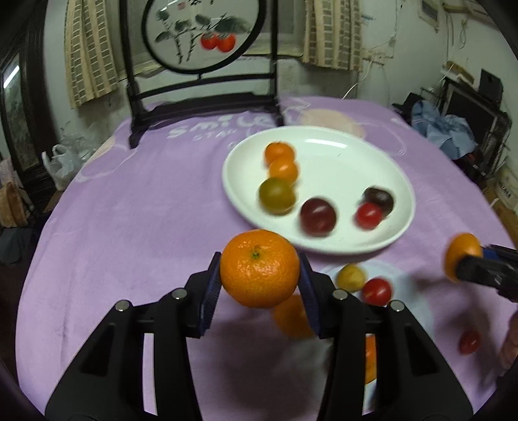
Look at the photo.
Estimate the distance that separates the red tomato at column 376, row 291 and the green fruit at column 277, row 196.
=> 13.3 cm
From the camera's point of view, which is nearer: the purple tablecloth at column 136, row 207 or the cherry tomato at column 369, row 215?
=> the cherry tomato
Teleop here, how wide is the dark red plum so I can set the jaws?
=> 3.6 cm
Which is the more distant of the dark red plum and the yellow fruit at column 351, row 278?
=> the dark red plum
